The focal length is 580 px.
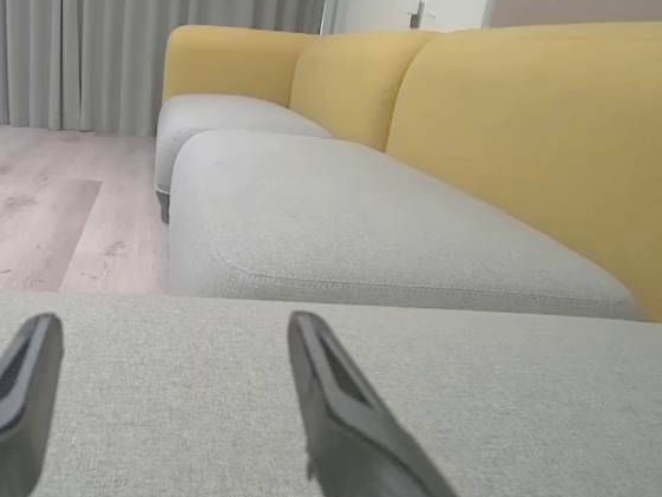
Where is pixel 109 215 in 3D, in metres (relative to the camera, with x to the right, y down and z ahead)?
(-0.737, -0.118, 1.845)

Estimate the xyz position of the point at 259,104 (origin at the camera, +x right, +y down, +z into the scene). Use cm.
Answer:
(-30.6, -61.1, 248.4)

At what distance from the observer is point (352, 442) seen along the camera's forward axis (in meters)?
0.079

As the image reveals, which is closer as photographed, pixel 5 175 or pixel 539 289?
pixel 539 289

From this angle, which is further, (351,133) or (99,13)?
(99,13)

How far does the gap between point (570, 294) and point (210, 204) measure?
491 millimetres

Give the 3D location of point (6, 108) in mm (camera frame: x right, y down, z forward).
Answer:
(-1969, -894, 3233)

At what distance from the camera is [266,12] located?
138.82 inches

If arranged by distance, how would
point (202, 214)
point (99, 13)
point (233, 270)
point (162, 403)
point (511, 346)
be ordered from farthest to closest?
point (99, 13)
point (202, 214)
point (233, 270)
point (511, 346)
point (162, 403)

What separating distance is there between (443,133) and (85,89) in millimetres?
2658

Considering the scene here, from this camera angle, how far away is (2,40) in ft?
10.243

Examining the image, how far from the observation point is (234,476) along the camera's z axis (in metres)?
0.259

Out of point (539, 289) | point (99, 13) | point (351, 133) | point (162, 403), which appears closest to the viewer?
point (162, 403)

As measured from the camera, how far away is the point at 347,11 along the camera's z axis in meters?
3.196

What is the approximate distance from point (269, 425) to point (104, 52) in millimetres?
3532

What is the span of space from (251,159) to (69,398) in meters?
0.900

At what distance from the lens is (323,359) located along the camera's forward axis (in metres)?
0.094

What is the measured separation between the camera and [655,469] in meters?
0.339

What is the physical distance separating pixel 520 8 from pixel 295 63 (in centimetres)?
119.4

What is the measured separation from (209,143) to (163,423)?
1154 millimetres

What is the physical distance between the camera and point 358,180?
106.3 centimetres

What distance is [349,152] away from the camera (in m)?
1.416

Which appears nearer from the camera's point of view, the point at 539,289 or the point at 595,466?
the point at 595,466
